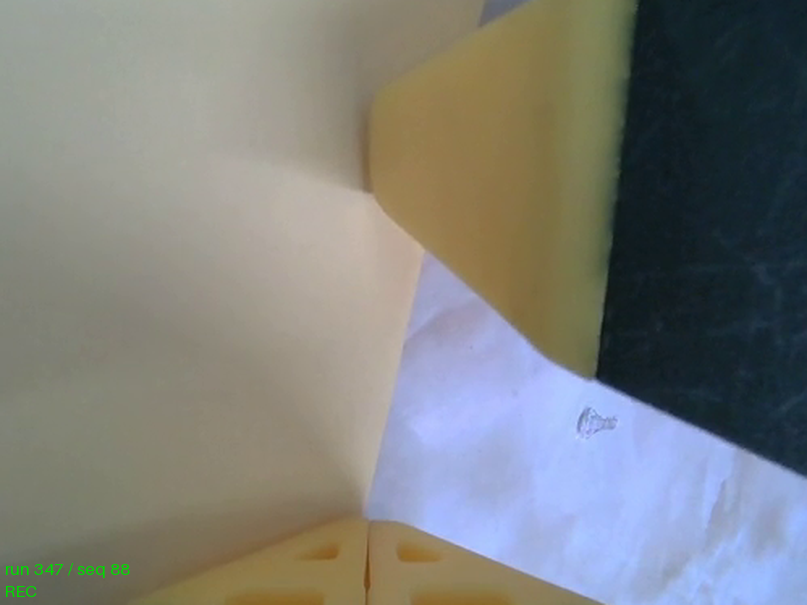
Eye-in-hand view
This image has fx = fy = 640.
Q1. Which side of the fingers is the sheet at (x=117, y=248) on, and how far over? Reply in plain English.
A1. For the sheet at (x=117, y=248): 1.1 inches to the left.

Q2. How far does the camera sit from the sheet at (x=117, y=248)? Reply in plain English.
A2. About 2.6 inches from the camera.

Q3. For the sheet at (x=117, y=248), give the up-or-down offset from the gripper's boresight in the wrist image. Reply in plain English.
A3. I'd say 1.9 inches up.

